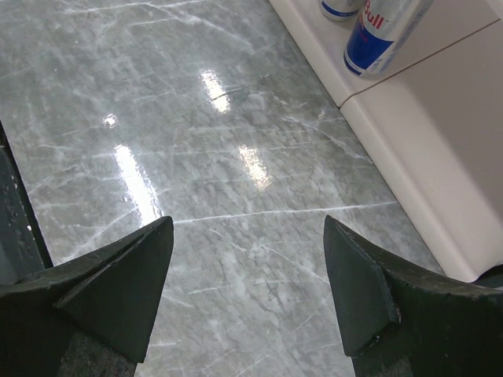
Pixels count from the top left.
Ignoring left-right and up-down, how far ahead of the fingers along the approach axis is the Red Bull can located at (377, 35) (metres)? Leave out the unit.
0.213
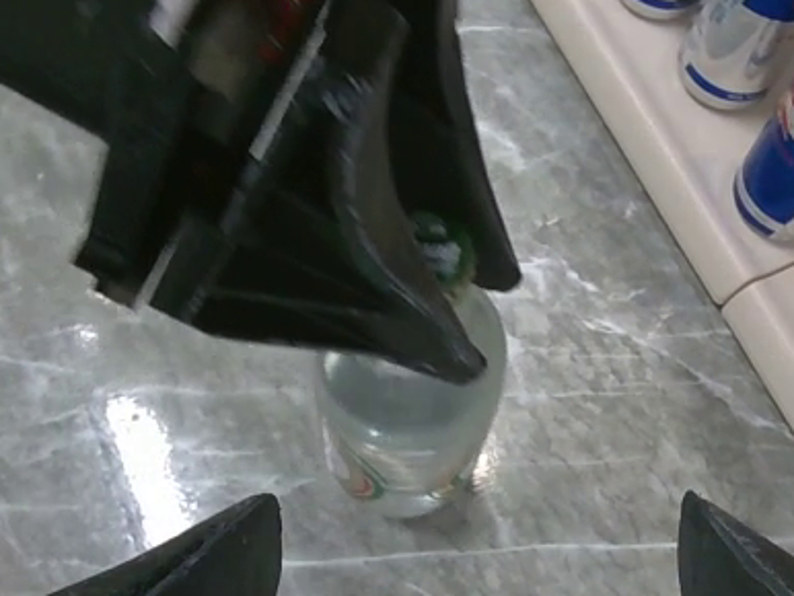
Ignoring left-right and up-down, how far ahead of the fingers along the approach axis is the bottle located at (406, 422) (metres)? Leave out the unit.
0.077
